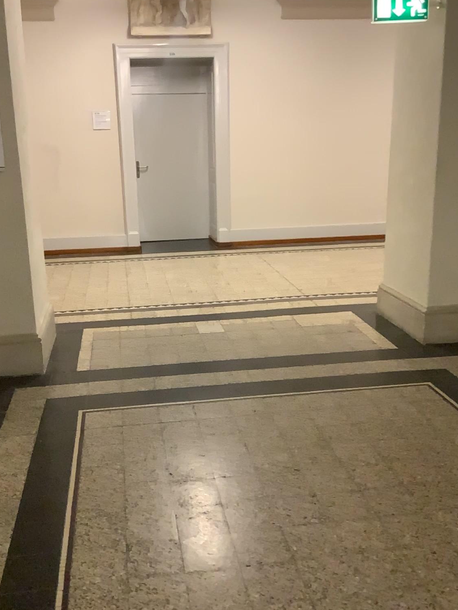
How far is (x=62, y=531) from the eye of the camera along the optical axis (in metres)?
2.53

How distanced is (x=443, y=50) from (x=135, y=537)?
3.54 m

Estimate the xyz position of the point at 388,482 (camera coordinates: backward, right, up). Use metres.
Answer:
(-2.87, 0.69, -0.77)

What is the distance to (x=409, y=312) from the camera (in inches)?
190

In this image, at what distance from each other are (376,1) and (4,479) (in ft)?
12.0

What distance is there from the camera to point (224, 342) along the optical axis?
15.3 ft

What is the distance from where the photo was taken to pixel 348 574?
2.31m

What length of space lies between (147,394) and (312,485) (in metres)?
1.31

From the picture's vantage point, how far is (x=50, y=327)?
4.90 m

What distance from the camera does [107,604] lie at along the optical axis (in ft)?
7.10

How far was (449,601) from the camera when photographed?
218 cm

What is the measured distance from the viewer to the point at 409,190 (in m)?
4.78

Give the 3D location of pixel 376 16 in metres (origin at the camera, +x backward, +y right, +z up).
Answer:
(-4.25, 0.97, 1.90)

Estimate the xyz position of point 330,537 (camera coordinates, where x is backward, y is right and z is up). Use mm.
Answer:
(-2508, 386, -886)

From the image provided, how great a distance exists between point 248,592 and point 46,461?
1.27 meters

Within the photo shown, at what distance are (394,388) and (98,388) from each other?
1762 mm

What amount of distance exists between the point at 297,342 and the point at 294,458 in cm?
162

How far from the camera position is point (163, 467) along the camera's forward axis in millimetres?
3012
